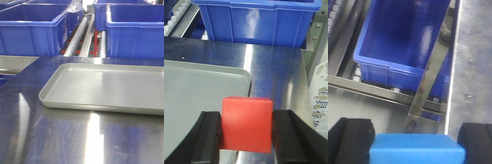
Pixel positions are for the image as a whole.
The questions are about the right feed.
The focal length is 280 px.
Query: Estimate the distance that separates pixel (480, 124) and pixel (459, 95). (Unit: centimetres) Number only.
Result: 22.2
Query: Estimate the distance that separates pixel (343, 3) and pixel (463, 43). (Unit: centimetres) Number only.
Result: 79.8
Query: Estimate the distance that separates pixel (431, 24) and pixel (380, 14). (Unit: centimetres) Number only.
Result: 19.8
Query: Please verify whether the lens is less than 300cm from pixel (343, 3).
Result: Yes
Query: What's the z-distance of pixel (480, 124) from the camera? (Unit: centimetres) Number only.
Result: 11.3
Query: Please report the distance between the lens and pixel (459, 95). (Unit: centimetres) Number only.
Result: 33.3
